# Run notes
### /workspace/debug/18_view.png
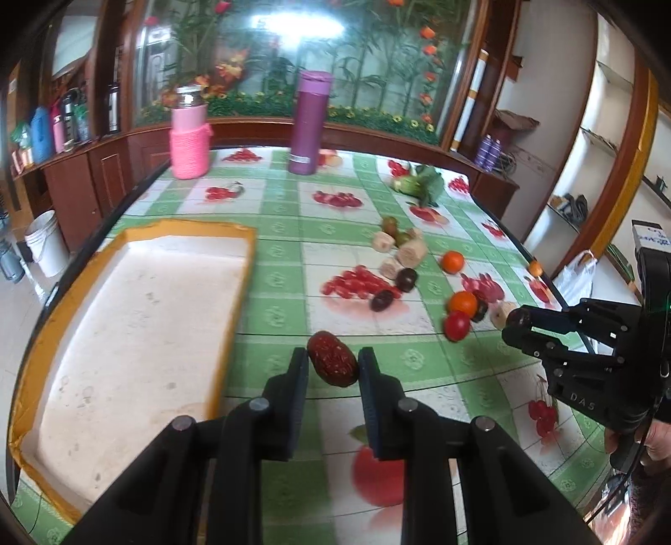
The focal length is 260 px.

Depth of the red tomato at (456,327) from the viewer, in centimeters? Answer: Its depth is about 24.1 cm.
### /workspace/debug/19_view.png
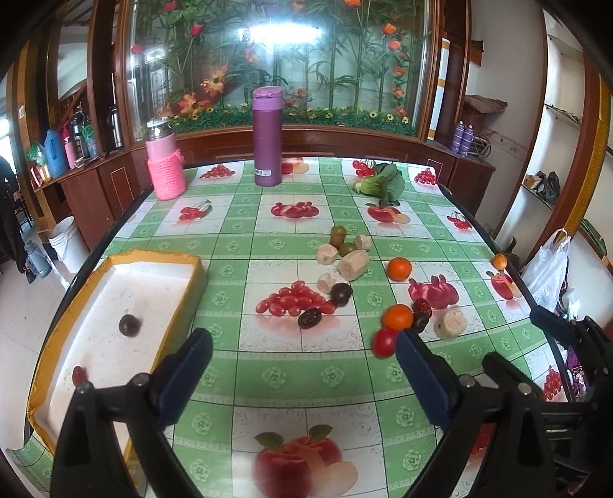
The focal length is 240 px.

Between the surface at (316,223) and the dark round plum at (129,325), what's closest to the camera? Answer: The closer one is the dark round plum at (129,325).
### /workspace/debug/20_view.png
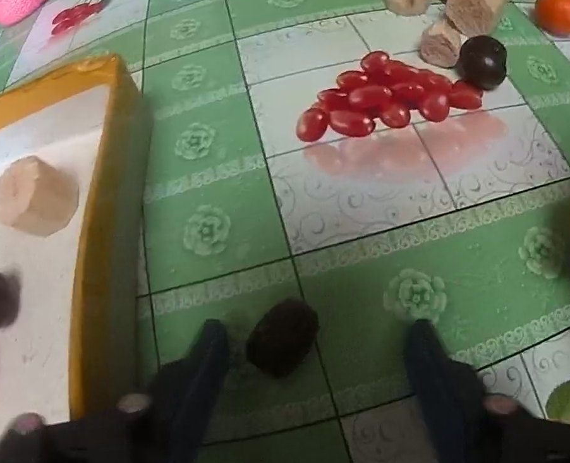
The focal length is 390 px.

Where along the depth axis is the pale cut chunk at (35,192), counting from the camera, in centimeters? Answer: Depth: 14.2 cm.
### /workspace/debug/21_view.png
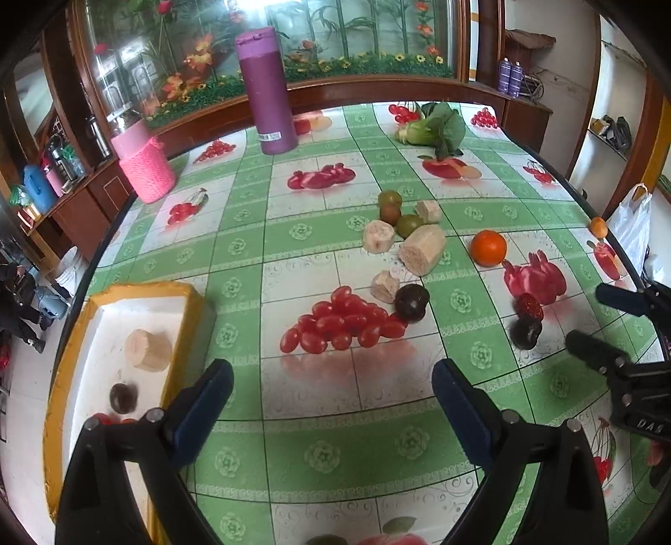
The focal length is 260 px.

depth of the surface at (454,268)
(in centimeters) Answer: Depth: 21.1 cm.
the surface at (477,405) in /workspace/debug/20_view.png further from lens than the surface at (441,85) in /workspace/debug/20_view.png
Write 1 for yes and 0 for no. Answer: 0
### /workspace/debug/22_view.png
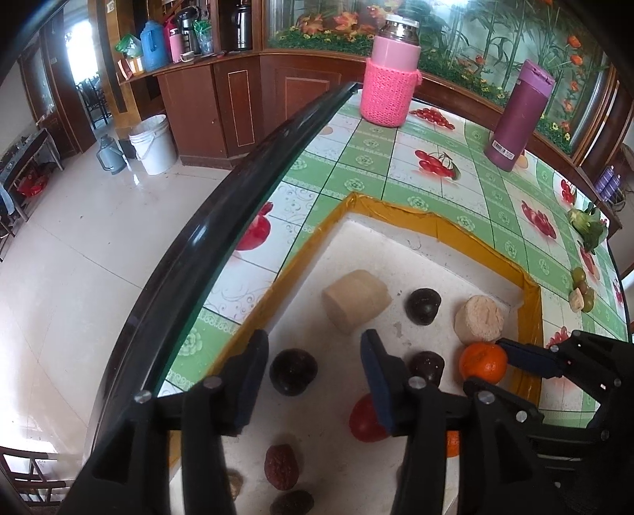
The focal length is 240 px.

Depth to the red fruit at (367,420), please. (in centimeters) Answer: I'd say 10.9 cm.
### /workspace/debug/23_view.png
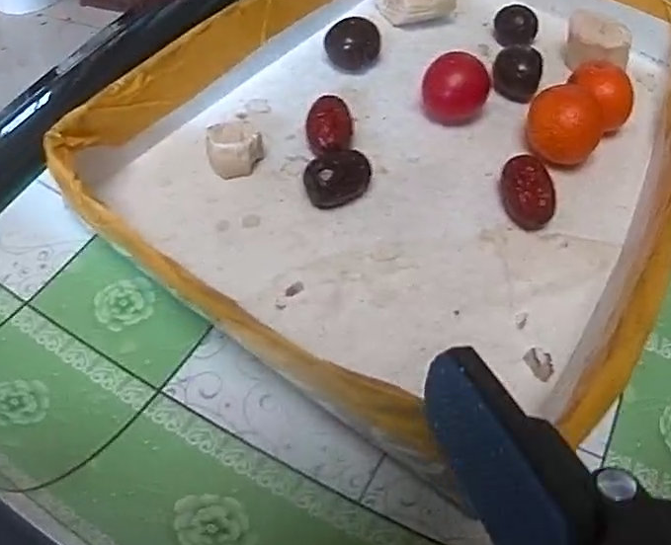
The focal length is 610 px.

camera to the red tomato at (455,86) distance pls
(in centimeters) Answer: 24.7 cm, roughly.
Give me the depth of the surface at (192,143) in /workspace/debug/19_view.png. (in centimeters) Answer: Depth: 107.5 cm.
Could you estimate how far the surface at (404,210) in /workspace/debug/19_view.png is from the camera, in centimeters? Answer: I'd estimate 46.6 cm.
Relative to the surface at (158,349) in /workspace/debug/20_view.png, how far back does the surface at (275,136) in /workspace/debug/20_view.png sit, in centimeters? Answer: 3.5 cm.
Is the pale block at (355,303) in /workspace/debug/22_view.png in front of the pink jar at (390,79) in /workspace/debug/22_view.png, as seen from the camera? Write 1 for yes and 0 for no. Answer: 1
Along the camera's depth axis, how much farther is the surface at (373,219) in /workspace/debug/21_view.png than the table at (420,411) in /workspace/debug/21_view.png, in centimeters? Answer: 10.5 cm farther.
